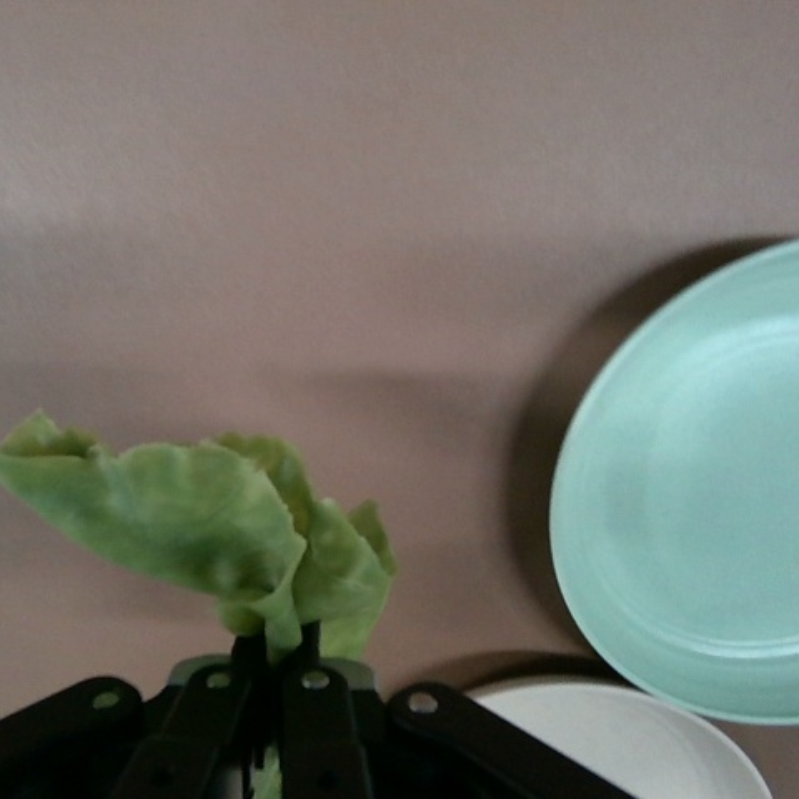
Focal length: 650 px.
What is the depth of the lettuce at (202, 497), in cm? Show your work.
True size ≈ 3.4 cm
Edges: (154, 577), (240, 436)
Apparent size = √((240 − 154)² + (577 − 436)²) = 165 px
Depth = focal length × true size ÷ apparent size = 650 × 3.4 ÷ 165 = 13.4 cm
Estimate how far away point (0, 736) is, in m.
0.100
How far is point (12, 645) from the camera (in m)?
0.300
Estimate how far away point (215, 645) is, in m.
0.297
